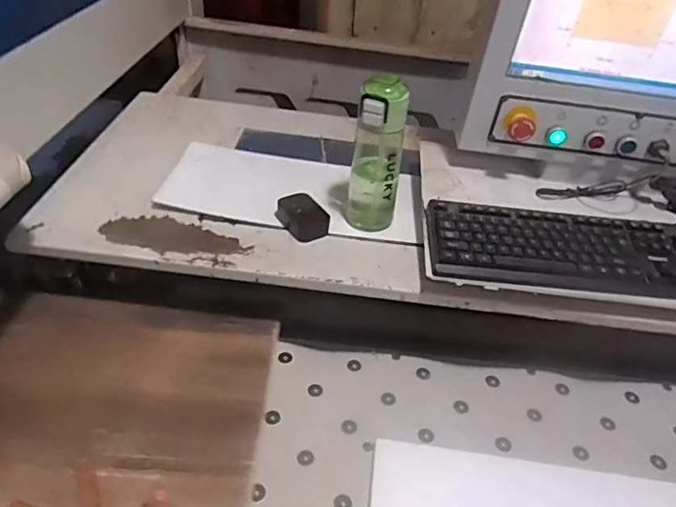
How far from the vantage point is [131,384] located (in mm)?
705

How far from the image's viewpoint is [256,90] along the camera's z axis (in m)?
1.405

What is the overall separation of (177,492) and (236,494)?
65 millimetres

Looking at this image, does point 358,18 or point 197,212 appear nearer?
point 197,212

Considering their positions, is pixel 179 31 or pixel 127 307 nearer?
pixel 127 307

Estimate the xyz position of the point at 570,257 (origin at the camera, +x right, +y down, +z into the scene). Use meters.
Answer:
(0.317, 0.006, 0.723)

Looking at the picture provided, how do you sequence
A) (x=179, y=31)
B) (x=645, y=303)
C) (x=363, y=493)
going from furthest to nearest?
(x=179, y=31) > (x=645, y=303) > (x=363, y=493)

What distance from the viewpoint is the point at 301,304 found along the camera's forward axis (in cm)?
100.5

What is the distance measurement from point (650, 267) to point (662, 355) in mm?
461

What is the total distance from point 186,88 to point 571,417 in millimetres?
1003

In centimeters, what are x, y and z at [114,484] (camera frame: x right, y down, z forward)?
(-24.8, 25.6, 59.2)

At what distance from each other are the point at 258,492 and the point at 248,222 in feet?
1.218

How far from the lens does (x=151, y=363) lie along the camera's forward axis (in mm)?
730

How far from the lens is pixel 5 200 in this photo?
0.595 meters

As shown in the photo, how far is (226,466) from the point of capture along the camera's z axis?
0.632 m

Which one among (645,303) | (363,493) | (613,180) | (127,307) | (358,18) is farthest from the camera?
(358,18)

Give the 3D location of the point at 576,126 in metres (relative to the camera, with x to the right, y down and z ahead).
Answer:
(0.359, -0.191, 0.797)

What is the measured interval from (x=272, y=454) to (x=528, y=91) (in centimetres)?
60.8

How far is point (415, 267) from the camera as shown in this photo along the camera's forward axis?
2.484 feet

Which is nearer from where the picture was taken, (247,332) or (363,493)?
(363,493)

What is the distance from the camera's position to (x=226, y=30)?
4.316 ft

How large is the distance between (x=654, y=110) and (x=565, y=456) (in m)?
0.507

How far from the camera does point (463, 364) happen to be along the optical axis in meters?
0.781
